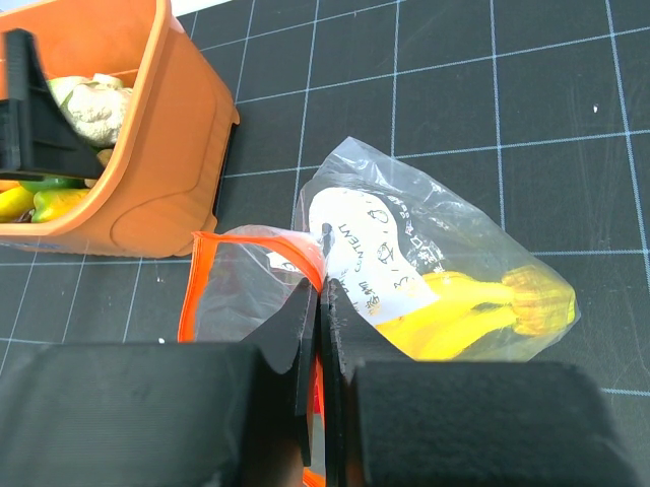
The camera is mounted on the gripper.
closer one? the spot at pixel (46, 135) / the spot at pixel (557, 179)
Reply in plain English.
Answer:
Of the spot at pixel (46, 135) and the spot at pixel (557, 179), the camera is closer to the spot at pixel (46, 135).
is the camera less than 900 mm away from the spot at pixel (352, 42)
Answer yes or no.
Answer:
Yes
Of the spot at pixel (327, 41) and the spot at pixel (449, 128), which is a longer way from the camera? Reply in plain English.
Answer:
Ranking the spot at pixel (327, 41) and the spot at pixel (449, 128) by depth, the farther comes out as the spot at pixel (327, 41).
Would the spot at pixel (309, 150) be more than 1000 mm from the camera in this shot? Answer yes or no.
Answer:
No
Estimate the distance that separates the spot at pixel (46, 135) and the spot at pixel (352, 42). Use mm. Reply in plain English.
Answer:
The spot at pixel (352, 42) lies at a distance from the spot at pixel (46, 135) of about 347 mm.
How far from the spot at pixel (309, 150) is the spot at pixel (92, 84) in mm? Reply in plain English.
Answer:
Straight-line distance, the spot at pixel (92, 84) to the spot at pixel (309, 150): 260 mm.
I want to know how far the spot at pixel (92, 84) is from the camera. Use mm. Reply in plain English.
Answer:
The distance from the camera to the spot at pixel (92, 84) is 452 mm.
